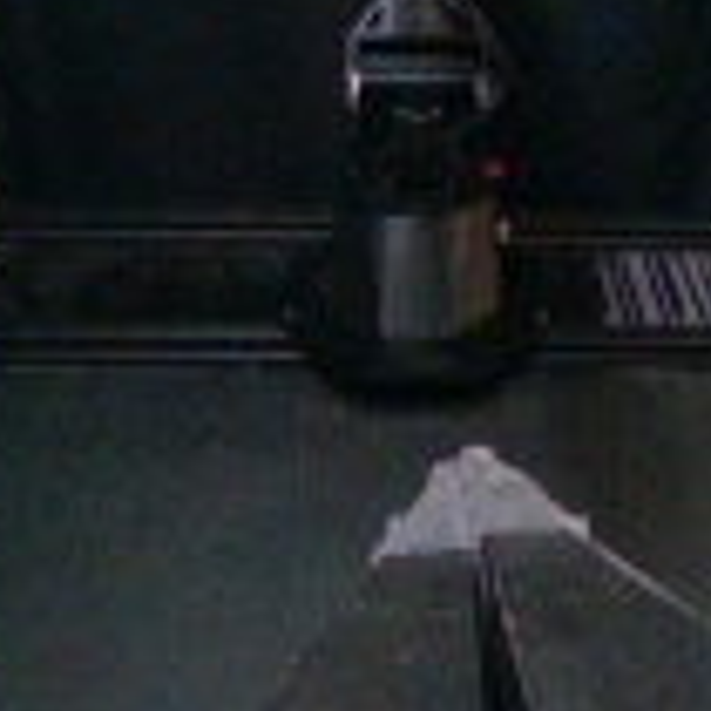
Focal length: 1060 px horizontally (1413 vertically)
Prompt: Need depth of the point at x=457, y=226 from the camera.
A: 123cm
B: 43cm
C: 25cm
D: 73cm
Response: D

Prompt: How far does the point at x=348, y=396 lie from the point of view of this shot?
A: 24cm
B: 43cm
C: 74cm
D: 14cm
Response: C

Prompt: What's the as-the-crow-flies distance from the point at x=558, y=443 to the point at x=179, y=44?
A: 45cm
B: 22cm
Response: A

Prompt: Along the viewing direction, how far away is the point at x=558, y=443?
A: 70cm
B: 43cm
C: 17cm
D: 27cm
Response: A

Prompt: Is the point at x=145, y=457 less than 100cm away from where the picture was taken?
A: Yes
B: No
Response: A

Prompt: How far does the camera sit from the point at x=179, y=44?
A: 45cm
B: 95cm
C: 10cm
D: 21cm
Response: B

Prompt: Measured from the camera, is the point at x=436, y=10 farther than the point at x=125, y=16?
A: Yes
B: No
Response: B

